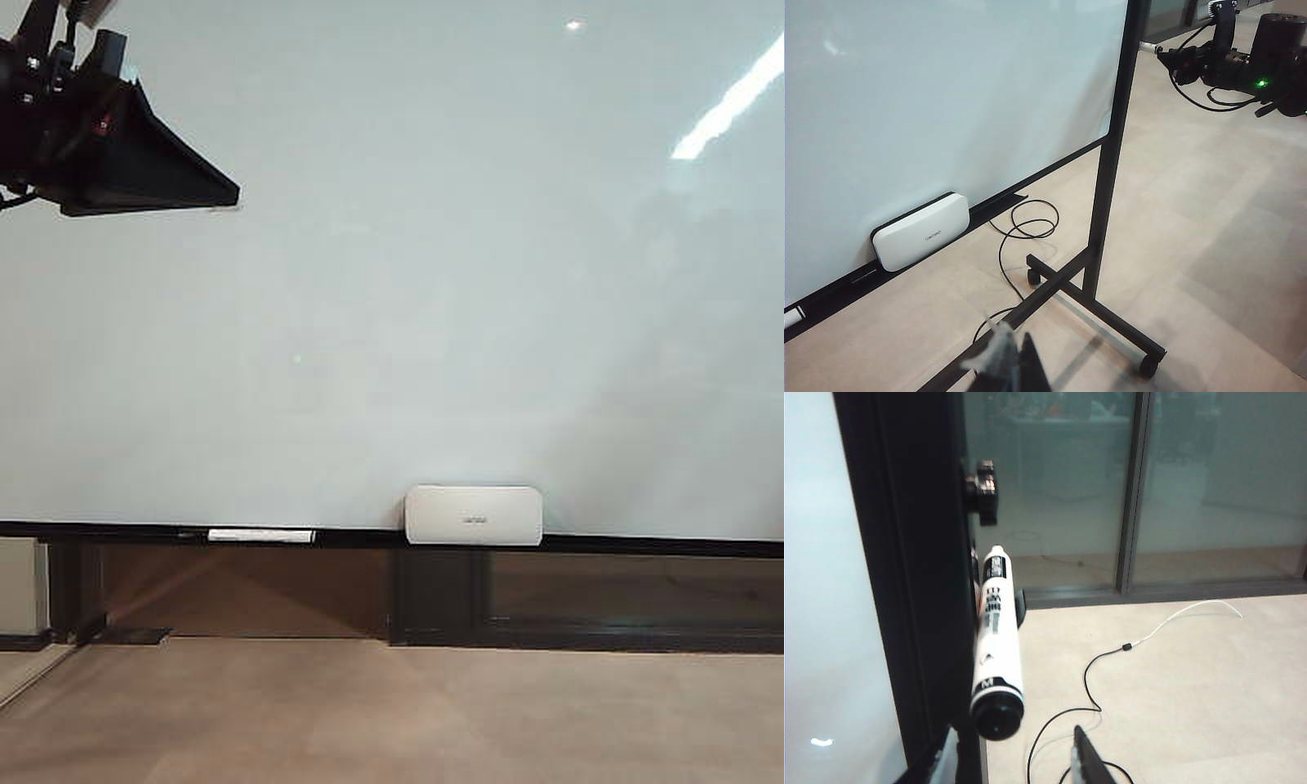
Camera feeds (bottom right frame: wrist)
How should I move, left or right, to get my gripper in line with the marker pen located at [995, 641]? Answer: left
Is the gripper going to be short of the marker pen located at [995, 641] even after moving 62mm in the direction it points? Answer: no
